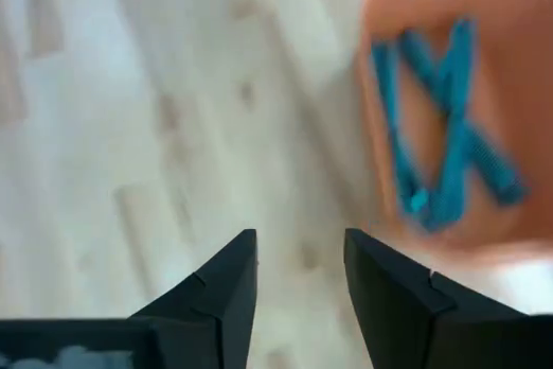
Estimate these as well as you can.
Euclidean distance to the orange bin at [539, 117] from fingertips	26 centimeters
